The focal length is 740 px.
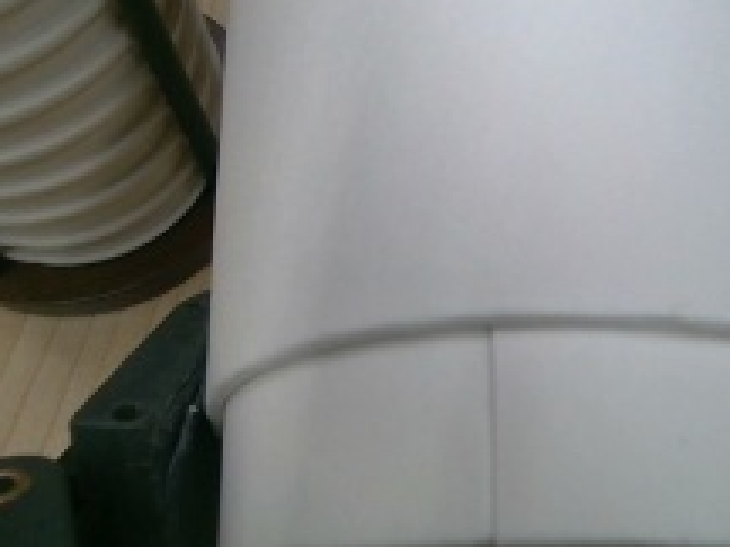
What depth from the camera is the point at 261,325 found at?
6.7 centimetres

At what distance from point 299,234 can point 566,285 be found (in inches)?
0.95

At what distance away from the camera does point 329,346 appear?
6.2 centimetres

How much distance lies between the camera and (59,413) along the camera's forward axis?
203mm

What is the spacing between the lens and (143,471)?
72mm

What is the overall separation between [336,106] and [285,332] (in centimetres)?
2.1

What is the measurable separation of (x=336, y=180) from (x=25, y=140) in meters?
0.115

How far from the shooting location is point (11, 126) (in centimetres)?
15.2

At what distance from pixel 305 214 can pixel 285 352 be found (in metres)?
0.012

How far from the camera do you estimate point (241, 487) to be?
68 mm

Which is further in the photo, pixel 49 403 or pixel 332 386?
pixel 49 403

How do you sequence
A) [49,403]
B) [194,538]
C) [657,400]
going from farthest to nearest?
1. [49,403]
2. [194,538]
3. [657,400]

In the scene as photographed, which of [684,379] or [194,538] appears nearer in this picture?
[684,379]

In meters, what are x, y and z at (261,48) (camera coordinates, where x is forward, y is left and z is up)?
(0.074, 0.010, 0.022)

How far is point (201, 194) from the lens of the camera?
0.211 meters

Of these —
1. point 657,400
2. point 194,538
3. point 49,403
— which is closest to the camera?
point 657,400

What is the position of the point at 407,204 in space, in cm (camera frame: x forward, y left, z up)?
(6.1, -0.4, 0.6)

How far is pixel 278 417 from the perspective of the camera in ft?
0.213

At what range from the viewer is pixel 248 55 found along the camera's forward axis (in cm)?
7.7

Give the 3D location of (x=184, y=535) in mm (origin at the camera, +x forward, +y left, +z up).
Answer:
(76, 18, -27)

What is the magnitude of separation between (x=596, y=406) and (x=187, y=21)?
152 mm
